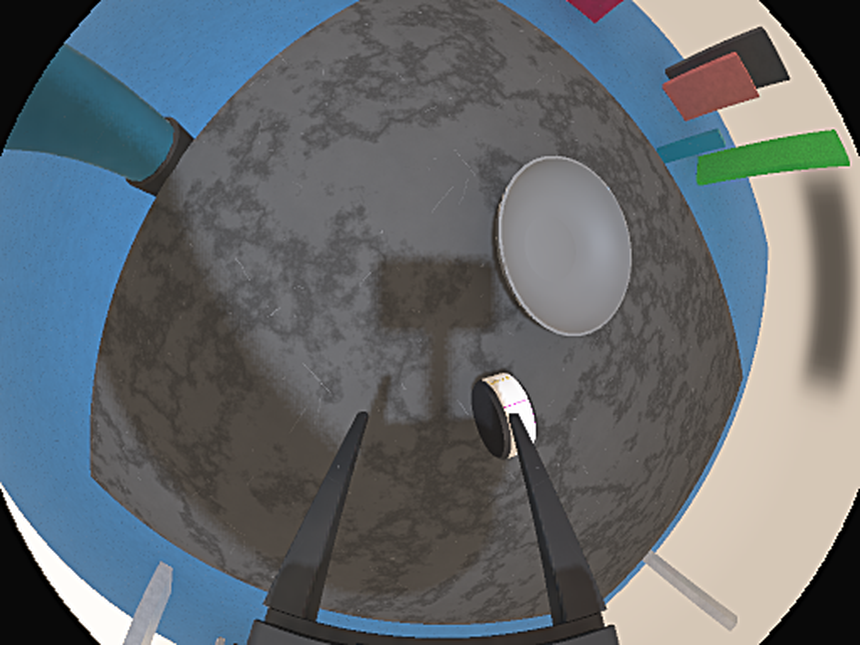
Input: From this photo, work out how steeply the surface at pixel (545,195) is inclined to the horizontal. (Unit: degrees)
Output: 30 deg.
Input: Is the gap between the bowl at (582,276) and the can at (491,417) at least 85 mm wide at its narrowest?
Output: No.
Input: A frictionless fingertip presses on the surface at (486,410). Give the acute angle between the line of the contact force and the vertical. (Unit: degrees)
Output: 90 deg.
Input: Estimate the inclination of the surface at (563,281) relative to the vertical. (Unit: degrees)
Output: 85 deg.
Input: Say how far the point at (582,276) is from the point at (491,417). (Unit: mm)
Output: 209 mm.
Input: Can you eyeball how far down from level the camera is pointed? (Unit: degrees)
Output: 74 deg.
